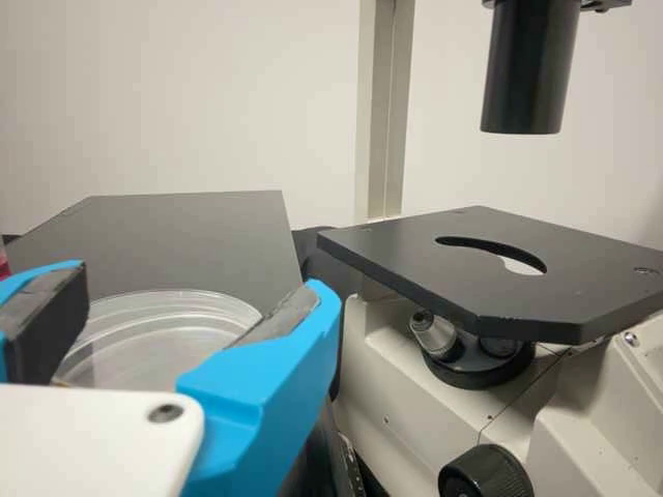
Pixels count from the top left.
how far apart the spot at pixel [430, 156] and the dish located at [155, 331]
Answer: Best guess: 86.6 cm.
Between the spot at pixel [415, 295] and the spot at pixel [181, 158], how much farther out is the latter?
Answer: 76.5 cm.
I'd like to know the distance between the spot at pixel [270, 137] and the spot at pixel [597, 72].
Answer: The distance is about 67.1 cm.
please estimate depth for the spot at pixel [258, 19]
Answer: Roughly 94.4 cm from the viewpoint.
Length of the straight line joining the spot at pixel [258, 19] and the spot at pixel [181, 158]?
Answer: ~33.9 cm
Which is more close to camera, the dish located at [155, 331] or the spot at pixel [270, 137]?
Answer: The dish located at [155, 331] is in front.
The spot at pixel [284, 246] and the spot at pixel [415, 295]: distance?
Answer: Best guess: 16.9 cm.
Can you see whether the spot at pixel [284, 246] or the spot at pixel [430, 156] is farther from the camera?
Answer: That would be the spot at pixel [430, 156].
